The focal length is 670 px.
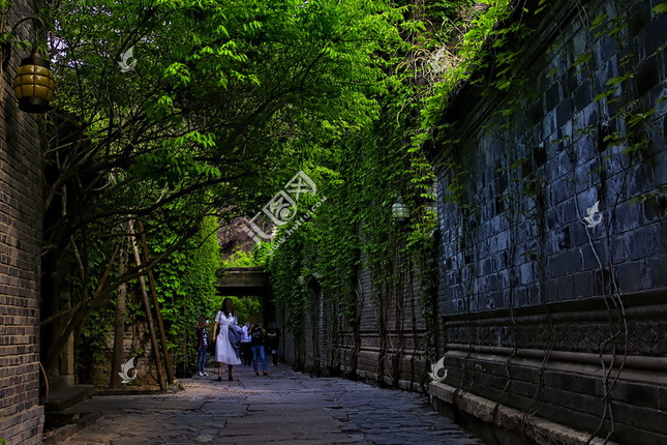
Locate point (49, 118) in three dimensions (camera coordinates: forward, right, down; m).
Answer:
(7.41, -3.24, -1.18)

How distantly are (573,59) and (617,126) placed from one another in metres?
0.82

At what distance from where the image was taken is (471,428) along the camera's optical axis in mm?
7159

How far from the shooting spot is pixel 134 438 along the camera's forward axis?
689cm

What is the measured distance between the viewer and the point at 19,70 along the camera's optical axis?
5.05m

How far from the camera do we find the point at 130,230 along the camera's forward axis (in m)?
11.8

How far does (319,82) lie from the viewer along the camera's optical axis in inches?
303

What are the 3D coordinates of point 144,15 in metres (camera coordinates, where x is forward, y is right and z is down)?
(6.74, -1.94, -2.13)

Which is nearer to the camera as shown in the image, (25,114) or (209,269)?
(25,114)

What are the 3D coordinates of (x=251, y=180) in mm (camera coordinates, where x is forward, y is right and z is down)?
(8370, -1030, -526)

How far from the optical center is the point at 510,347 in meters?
6.30

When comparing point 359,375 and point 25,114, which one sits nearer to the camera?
point 25,114

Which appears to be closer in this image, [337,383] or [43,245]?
[43,245]

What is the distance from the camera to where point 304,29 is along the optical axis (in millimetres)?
7136

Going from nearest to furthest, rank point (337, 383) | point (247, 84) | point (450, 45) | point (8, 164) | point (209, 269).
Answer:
point (8, 164) < point (247, 84) < point (450, 45) < point (337, 383) < point (209, 269)

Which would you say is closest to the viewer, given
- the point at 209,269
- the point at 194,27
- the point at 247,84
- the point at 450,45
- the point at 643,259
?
the point at 643,259

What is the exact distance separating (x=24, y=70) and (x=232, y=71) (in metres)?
2.16

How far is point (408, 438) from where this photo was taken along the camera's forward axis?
687cm

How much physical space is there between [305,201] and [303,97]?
3.04 meters

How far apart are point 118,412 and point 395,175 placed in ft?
20.7

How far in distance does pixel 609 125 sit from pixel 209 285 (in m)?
14.8

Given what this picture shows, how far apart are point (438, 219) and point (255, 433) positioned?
3961mm

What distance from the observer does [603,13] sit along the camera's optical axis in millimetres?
4261
